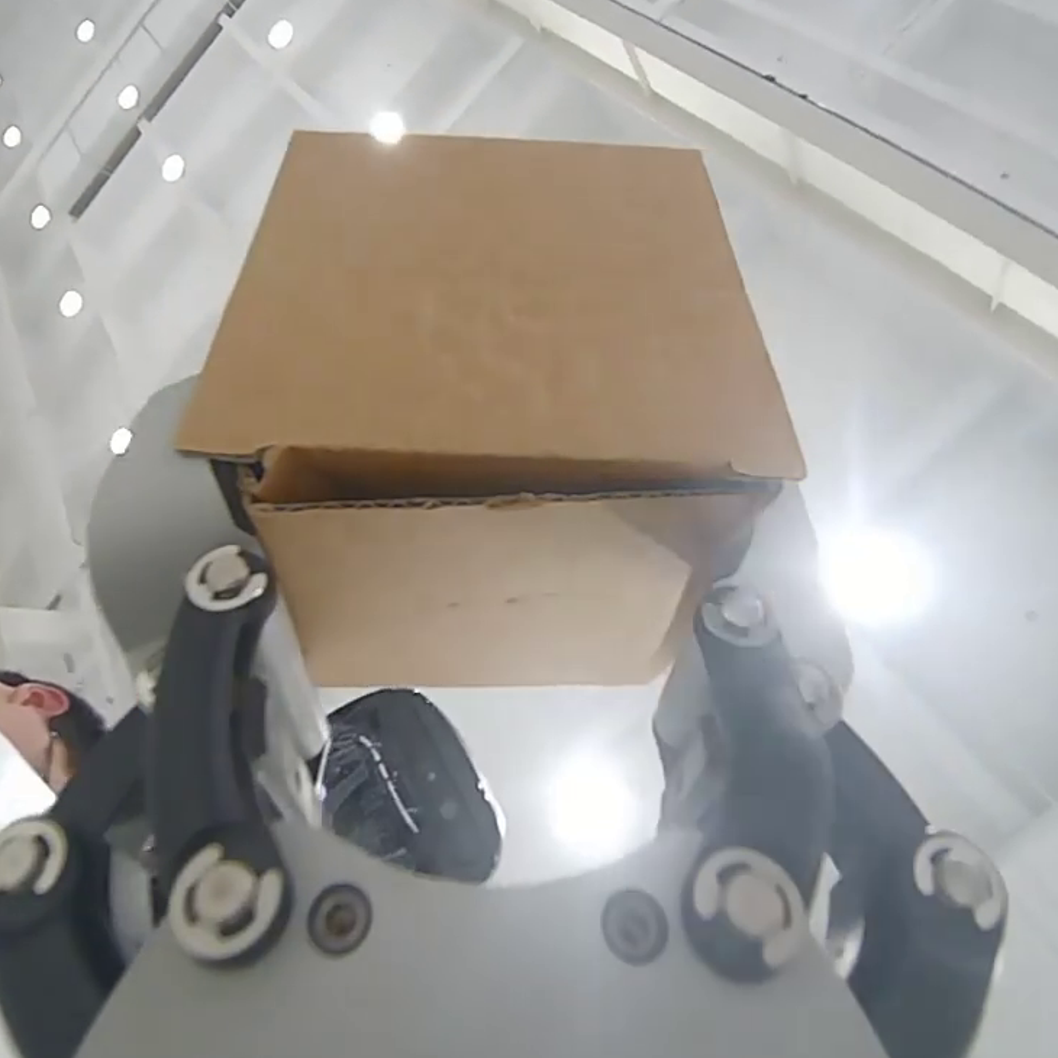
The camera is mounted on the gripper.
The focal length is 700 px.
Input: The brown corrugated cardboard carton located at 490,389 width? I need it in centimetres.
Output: 8.2 centimetres
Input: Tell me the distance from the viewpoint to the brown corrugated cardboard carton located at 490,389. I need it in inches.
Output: 3.8 inches
